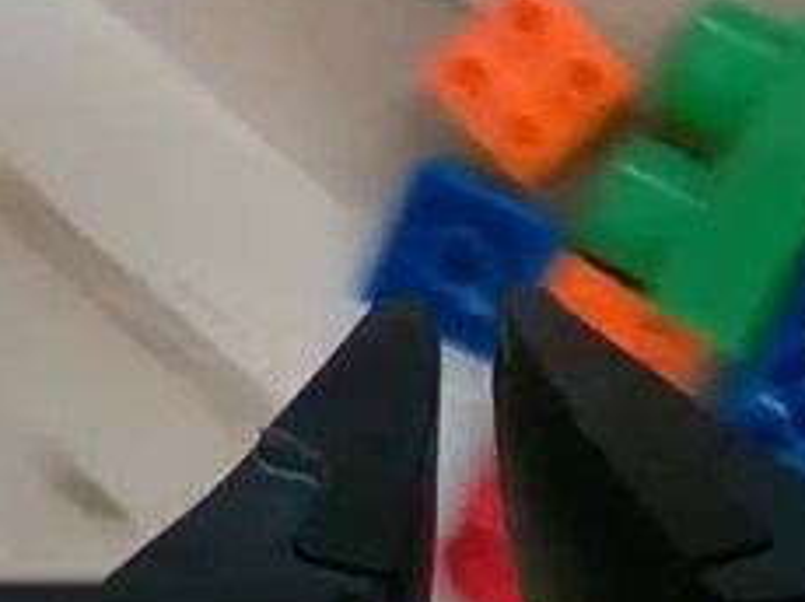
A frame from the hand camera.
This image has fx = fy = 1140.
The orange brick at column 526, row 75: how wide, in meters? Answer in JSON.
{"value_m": 0.033}
